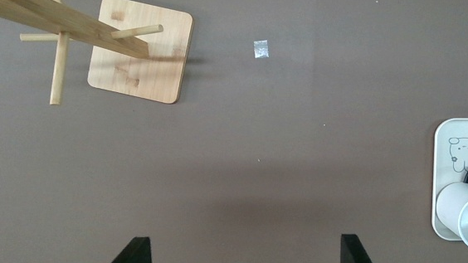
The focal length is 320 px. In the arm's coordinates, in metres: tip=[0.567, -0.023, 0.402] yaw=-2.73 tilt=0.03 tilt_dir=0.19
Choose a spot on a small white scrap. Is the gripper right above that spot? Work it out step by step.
Small white scrap: at (260, 45)
Spot straight below the gripper: (268, 137)
Offset right in the image ≈ -0.010 m
Offset up in the image ≈ 0.162 m
Image right, in the arm's axes = (cos(yaw), sin(yaw)) = (cos(-2.73), sin(-2.73)) = (-0.916, -0.400)
Image up, in the arm's axes = (-sin(yaw), cos(yaw)) = (0.400, -0.916)
Move = offset right * image right + offset up * image up = -0.010 * (-0.916, -0.400) + 0.162 * (0.400, -0.916) = (0.074, -0.144) m
Goal = tip + move = (0.567, -0.023) + (0.074, -0.144) = (0.641, -0.167) m
Distance to move = sqrt(0.074^2 + (-0.144)^2) = 0.162 m
Lined up (within 0.02 m)? 0.162 >= 0.02, so no
